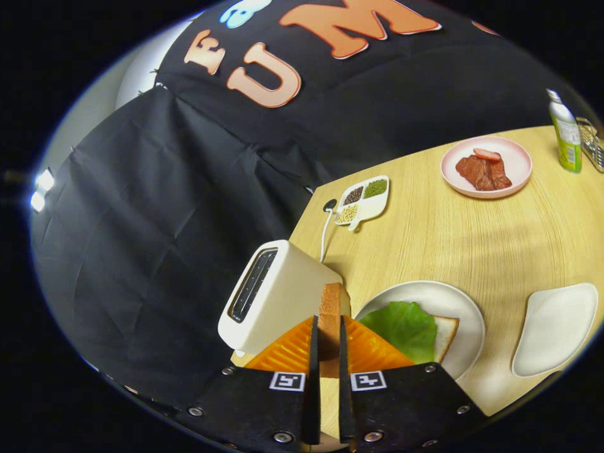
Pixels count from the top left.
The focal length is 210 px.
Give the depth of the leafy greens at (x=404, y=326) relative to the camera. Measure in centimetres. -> ~22.2 centimetres.
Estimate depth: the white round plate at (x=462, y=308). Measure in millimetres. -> ~182 millimetres.
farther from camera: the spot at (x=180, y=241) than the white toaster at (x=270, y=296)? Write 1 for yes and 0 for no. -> 1
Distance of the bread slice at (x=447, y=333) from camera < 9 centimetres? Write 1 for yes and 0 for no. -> 0
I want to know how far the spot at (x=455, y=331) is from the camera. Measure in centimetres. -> ~16.9 centimetres.
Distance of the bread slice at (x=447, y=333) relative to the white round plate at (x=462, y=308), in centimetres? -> ~4.3 centimetres.
